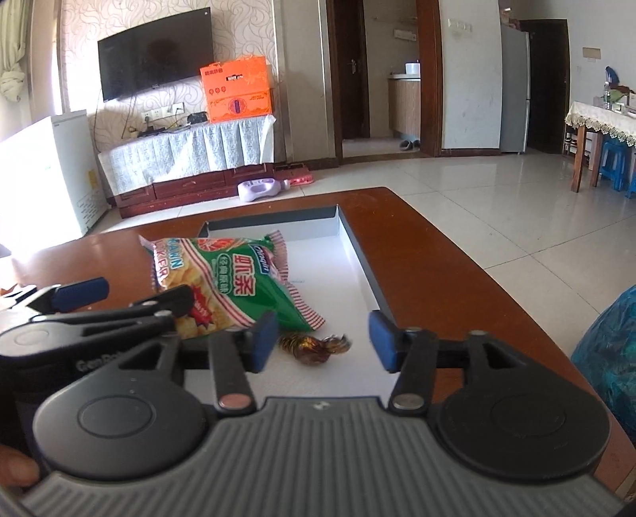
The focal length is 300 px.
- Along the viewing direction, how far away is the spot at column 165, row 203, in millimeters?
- approx. 1841 millimeters
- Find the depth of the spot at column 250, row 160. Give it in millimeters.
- approx. 1826 millimeters
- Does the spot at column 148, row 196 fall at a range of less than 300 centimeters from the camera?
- yes
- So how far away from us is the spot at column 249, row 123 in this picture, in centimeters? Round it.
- approx. 169 centimeters
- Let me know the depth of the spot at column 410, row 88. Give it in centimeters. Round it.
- approx. 284 centimeters
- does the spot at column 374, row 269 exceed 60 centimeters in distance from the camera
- no
